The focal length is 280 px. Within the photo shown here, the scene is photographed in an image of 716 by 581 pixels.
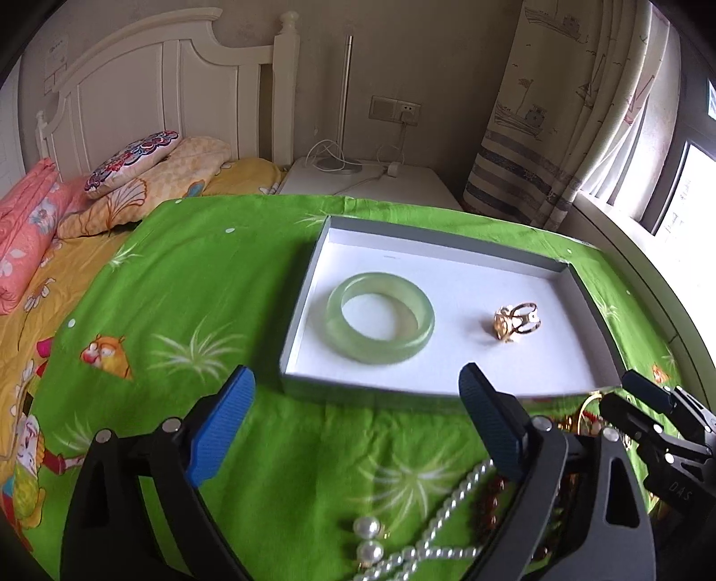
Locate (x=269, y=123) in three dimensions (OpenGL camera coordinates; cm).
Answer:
(-30.4, 59.4, -78.7)

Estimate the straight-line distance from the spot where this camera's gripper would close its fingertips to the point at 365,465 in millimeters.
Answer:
62

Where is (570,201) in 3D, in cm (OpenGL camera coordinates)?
(47.0, 20.5, -44.5)

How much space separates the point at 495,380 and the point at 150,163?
918mm

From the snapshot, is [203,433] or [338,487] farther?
[338,487]

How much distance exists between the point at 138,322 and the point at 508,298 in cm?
34.0

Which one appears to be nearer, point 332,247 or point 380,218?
point 332,247

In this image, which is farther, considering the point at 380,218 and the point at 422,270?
the point at 380,218

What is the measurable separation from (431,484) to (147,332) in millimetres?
229

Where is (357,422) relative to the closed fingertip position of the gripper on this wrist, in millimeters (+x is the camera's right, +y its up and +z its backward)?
(1, -42, -21)

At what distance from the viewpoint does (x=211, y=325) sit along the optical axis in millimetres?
188

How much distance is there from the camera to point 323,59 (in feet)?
2.165

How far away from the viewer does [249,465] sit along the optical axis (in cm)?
12.4

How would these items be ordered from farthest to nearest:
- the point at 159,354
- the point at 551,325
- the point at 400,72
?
the point at 400,72 → the point at 551,325 → the point at 159,354

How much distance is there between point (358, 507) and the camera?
0.115 m

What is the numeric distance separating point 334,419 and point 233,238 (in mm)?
207

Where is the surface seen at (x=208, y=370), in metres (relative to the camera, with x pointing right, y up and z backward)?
(-0.100, -0.052, -0.162)

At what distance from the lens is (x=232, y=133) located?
0.789 meters

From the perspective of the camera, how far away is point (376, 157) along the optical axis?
3.044 ft

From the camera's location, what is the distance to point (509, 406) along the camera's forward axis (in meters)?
0.075

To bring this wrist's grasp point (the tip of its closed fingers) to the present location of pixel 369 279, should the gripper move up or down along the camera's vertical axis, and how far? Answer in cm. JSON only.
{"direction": "up", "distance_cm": 4.6}

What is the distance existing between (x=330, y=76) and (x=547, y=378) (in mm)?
988

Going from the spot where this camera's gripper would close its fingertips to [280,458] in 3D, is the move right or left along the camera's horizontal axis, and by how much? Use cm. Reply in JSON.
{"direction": "left", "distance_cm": 4.2}

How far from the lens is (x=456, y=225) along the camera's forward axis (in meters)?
0.338

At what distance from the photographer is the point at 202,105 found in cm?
69.1

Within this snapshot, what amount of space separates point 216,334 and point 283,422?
0.084 meters

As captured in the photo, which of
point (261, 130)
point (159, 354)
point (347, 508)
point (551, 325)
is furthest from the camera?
point (261, 130)
